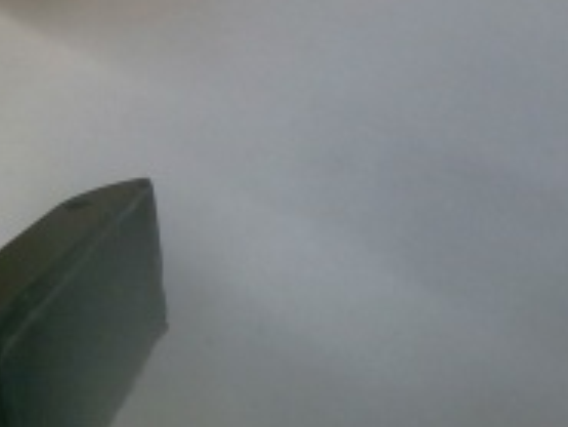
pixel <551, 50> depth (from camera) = 135 mm
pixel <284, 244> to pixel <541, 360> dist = 58 mm
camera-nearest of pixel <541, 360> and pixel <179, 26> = pixel <541, 360>
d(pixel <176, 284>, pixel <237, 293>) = 13 mm
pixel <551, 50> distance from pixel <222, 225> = 80 mm
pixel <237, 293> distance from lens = 145 mm
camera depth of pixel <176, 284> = 148 mm
